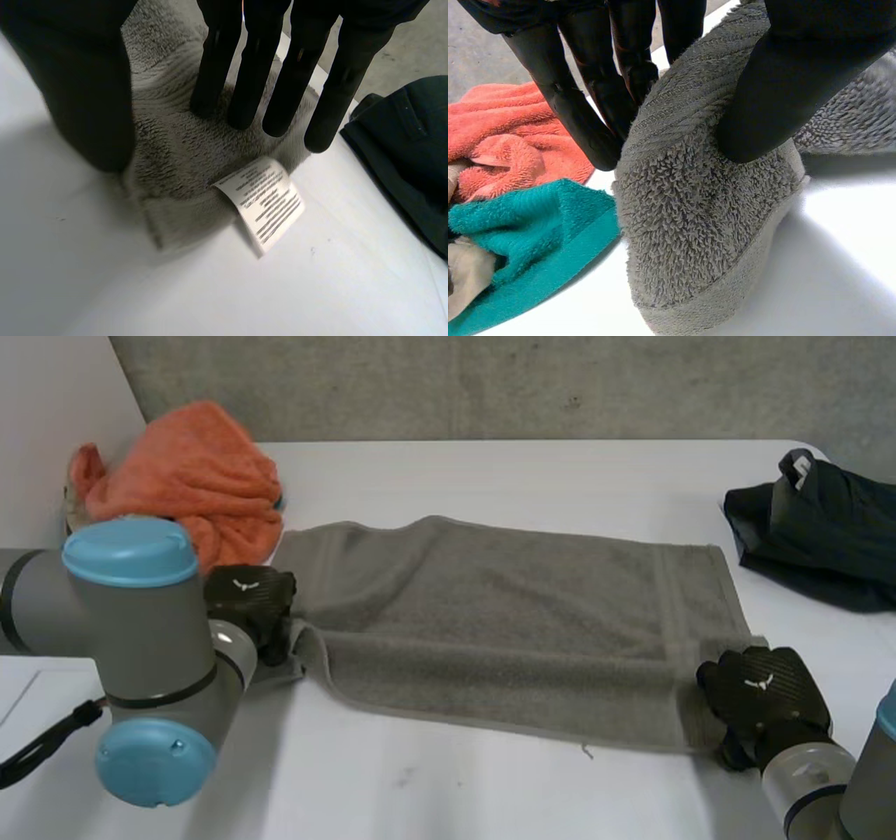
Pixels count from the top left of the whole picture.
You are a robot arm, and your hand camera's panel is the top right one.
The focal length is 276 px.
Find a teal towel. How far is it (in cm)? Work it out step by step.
Location: (526, 231)
Edge pixels: (513, 192), (539, 302)
Span in the image = √((539 − 513)² + (302 − 192)²) = 113 px
Physical span ≈ 8.5 cm
Distance from the camera = focal length × physical span / span in the image = 276 × 8.5 / 113 = 20.8 cm
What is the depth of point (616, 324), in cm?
14.8
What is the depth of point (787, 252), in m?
0.128
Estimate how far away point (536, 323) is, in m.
0.171
